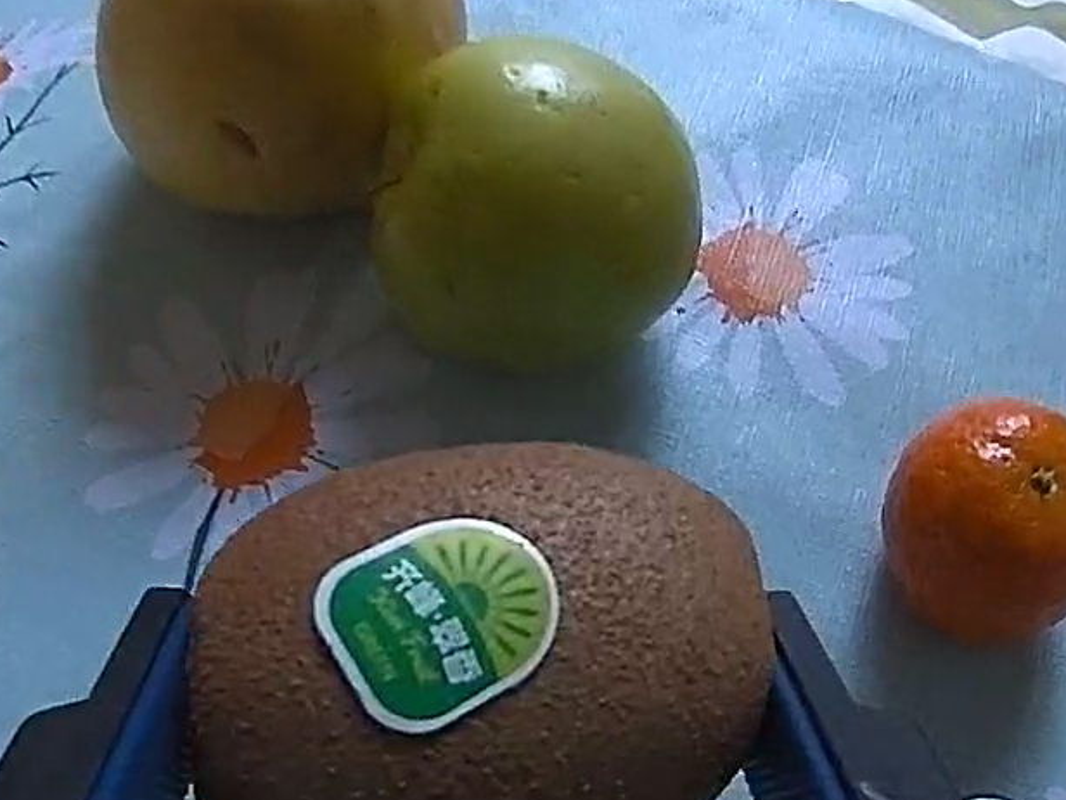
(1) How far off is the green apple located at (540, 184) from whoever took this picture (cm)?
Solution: about 15.2 centimeters
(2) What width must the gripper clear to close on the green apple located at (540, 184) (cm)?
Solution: about 5.0 centimeters
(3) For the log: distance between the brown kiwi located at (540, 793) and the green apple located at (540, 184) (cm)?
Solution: about 9.0 centimeters
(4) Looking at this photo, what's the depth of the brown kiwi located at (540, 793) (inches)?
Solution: about 3.4 inches
